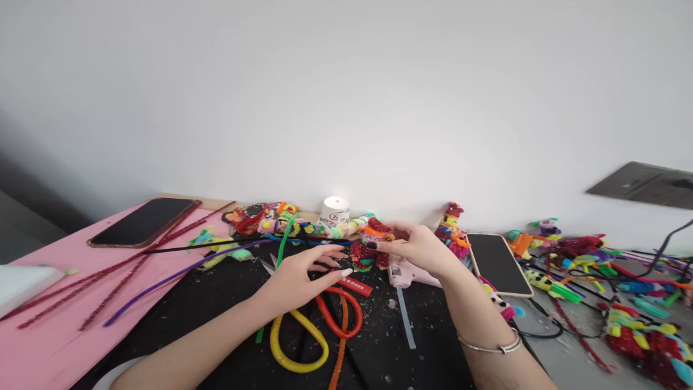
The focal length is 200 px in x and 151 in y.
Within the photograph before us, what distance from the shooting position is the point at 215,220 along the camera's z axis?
1.353 ft

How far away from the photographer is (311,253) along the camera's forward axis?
0.268 metres

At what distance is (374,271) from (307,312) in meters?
0.127

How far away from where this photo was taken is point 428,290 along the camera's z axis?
0.311 metres

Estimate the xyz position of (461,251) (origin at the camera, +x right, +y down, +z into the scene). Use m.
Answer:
(0.234, 0.153, 0.373)

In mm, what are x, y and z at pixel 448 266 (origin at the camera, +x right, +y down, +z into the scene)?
(119, 111, 215)

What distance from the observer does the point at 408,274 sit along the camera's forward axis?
0.306 metres

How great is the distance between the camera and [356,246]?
28.6 centimetres

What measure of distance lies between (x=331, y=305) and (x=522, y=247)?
41.6 cm

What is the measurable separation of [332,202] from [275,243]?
142 millimetres

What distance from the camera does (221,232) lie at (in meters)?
0.386

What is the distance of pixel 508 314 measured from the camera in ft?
0.832

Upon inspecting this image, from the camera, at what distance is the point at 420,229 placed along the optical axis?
0.847 feet

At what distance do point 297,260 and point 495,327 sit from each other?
240 millimetres

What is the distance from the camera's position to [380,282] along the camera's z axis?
0.316 metres

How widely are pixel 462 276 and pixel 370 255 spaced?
0.428 ft

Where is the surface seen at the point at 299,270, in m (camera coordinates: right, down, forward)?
(-0.057, 0.125, 0.249)
